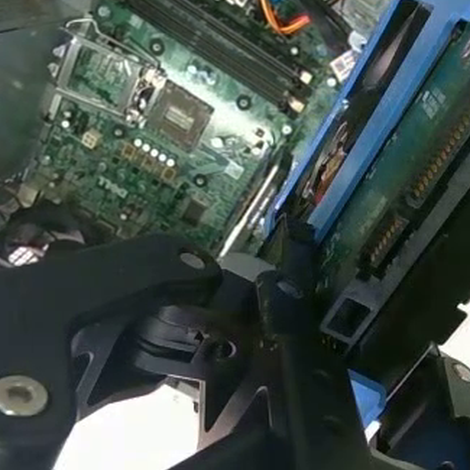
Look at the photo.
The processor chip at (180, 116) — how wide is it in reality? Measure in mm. 41 mm
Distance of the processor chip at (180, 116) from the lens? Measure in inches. 17.7 in
